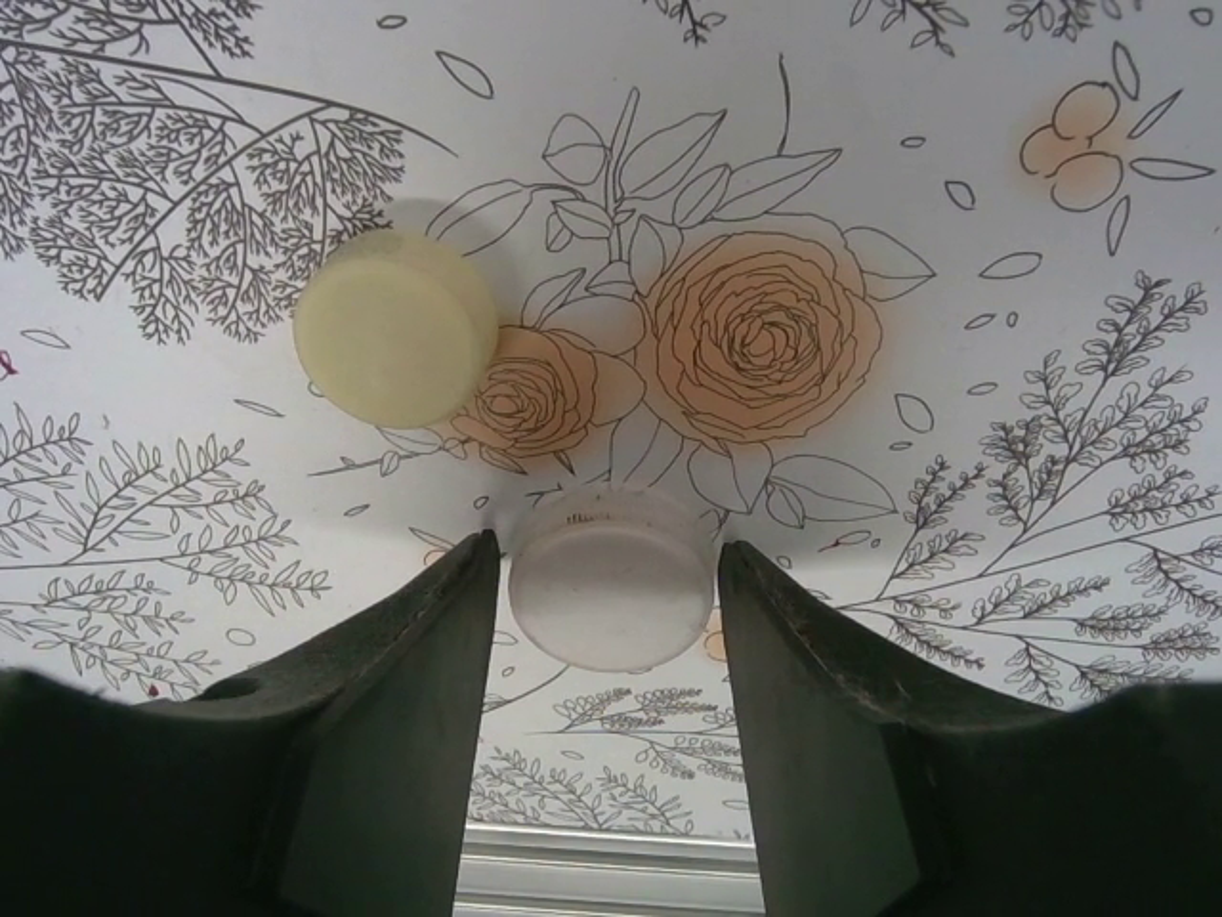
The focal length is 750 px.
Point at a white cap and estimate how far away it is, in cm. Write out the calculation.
Position in the image: (613, 577)
Edges: (511, 573), (713, 585)
Size in pixels = √((713 - 511)² + (585 - 573)²) = 202 px
True size ≈ 3.7 cm
Distance = focal length · true size / size in pixels = 750 · 3.7 / 202 = 13.7 cm
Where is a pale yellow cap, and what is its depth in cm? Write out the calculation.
Position in the image: (396, 331)
Edges: (307, 284), (485, 373)
Size in pixels = √((485 - 307)² + (373 - 284)²) = 199 px
True size ≈ 2.9 cm
Distance = focal length · true size / size in pixels = 750 · 2.9 / 199 = 10.9 cm
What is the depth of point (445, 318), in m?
0.113
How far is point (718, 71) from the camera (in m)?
0.101
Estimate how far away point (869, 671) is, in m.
0.081
